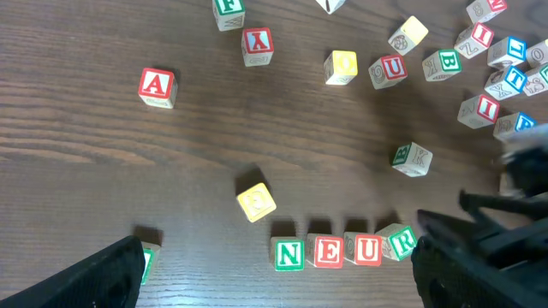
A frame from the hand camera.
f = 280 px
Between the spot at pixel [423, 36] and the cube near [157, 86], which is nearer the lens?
The cube near [157, 86] is in front.
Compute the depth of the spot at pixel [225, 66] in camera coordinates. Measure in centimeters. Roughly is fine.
Estimated at 33cm.
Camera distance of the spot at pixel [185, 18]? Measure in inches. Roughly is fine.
13in from the camera.
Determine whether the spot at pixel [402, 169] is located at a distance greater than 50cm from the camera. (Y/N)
N
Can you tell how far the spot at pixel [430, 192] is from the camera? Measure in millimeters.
Approximately 352mm.
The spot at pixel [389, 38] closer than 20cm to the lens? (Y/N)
N
